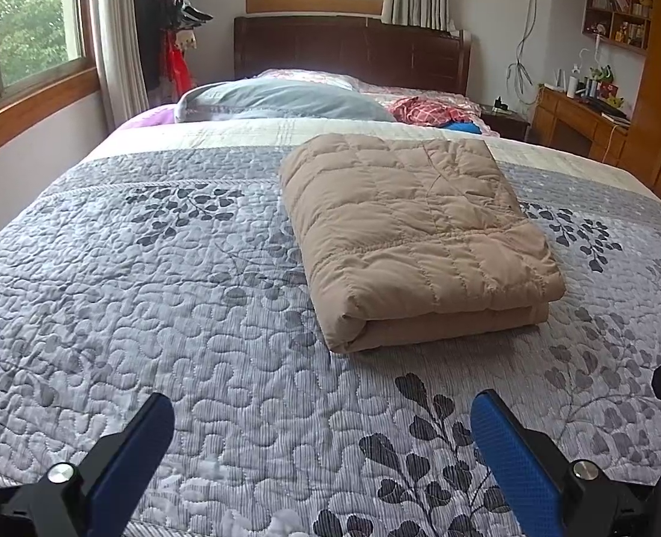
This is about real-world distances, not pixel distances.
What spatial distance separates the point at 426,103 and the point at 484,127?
0.49 m

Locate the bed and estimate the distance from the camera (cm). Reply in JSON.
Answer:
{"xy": [112, 310], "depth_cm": 33.1}

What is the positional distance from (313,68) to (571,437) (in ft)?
9.26

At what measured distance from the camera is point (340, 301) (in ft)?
0.89

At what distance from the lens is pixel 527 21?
7.321 feet

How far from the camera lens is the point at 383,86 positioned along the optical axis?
8.376 feet

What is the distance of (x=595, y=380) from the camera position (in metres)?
0.29

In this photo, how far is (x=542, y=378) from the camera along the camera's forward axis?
0.964ft

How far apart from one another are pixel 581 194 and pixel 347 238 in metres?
0.59

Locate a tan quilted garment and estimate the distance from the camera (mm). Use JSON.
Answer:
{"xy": [416, 233], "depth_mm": 313}

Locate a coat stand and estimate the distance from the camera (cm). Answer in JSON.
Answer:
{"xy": [168, 9], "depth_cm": 172.1}

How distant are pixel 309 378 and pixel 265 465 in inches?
3.22

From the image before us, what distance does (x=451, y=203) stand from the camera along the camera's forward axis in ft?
1.14

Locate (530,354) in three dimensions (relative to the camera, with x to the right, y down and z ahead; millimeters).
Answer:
(195, 82, 316)

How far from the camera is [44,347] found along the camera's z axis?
0.28m

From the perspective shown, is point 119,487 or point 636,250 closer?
point 119,487

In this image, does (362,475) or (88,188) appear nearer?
(362,475)

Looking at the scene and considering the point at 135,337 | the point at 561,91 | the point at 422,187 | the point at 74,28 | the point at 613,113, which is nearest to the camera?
the point at 135,337

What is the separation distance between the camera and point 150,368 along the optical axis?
28.4cm

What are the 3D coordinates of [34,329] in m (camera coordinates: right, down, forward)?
(-0.316, 0.061, 0.299)

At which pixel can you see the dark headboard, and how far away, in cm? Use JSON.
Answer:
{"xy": [351, 52], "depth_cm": 243.0}
